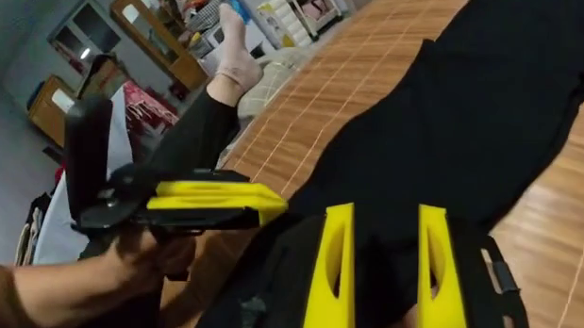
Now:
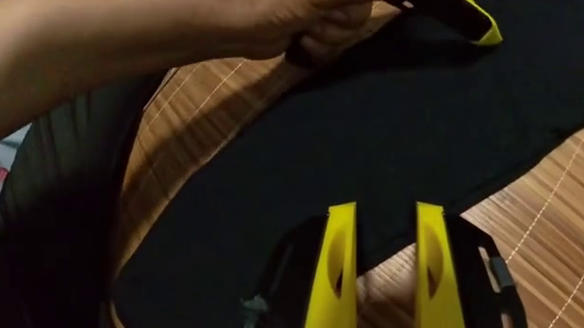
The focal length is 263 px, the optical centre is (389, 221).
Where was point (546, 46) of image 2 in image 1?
[463, 133]
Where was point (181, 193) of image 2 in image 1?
out of view
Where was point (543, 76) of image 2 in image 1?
[461, 172]
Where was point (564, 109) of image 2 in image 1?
[487, 201]
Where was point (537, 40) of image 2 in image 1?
[452, 130]
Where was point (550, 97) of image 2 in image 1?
[469, 194]
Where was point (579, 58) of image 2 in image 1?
[501, 129]
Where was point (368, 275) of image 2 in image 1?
out of view
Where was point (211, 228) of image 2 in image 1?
out of view
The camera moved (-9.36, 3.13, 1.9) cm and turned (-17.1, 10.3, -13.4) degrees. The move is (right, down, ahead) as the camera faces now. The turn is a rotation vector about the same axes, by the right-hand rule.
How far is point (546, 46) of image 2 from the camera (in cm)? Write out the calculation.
Match in image 1: (463, 133)
Lens distortion: too large to triangulate
Depth by eye ~ 18.7 cm
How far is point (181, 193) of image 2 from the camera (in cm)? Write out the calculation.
Match in image 1: out of view, so can't triangulate
Depth by eye ~ 20.2 cm
